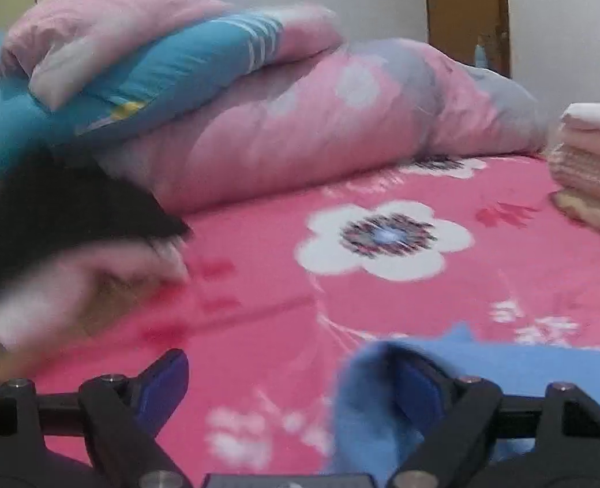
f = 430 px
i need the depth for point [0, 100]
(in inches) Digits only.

17.9

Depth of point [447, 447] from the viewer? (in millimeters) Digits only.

69

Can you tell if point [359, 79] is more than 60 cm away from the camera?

yes

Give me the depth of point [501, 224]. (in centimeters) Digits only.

59.2

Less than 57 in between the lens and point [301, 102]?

yes

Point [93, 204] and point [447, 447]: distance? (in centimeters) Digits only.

45.8

